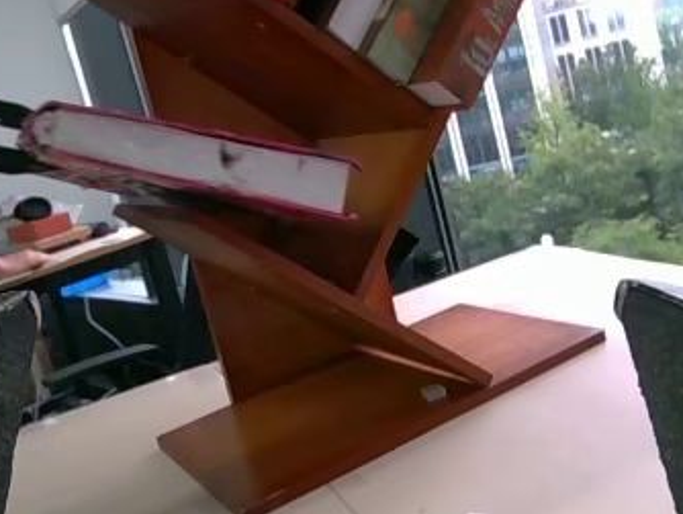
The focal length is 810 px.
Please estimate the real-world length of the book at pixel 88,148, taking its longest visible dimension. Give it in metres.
roughly 0.165 metres
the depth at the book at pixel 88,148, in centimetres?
roughly 38.9 centimetres
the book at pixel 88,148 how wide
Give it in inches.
roughly 1.3 inches
